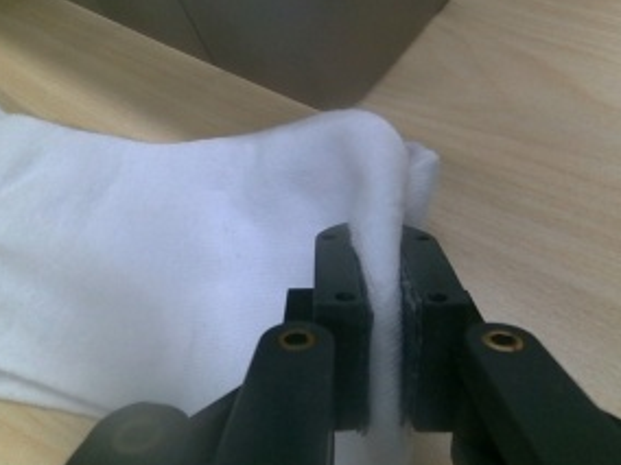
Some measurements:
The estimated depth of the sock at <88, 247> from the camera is 13 centimeters.
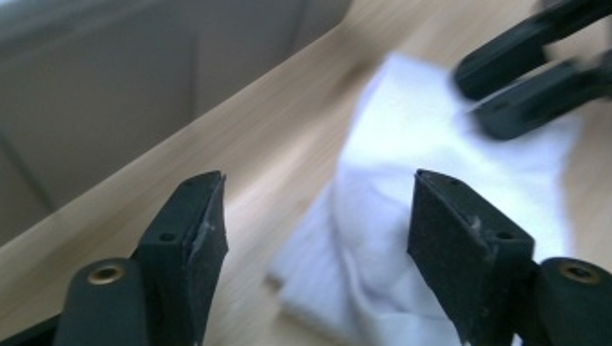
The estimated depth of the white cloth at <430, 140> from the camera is 17 centimeters.
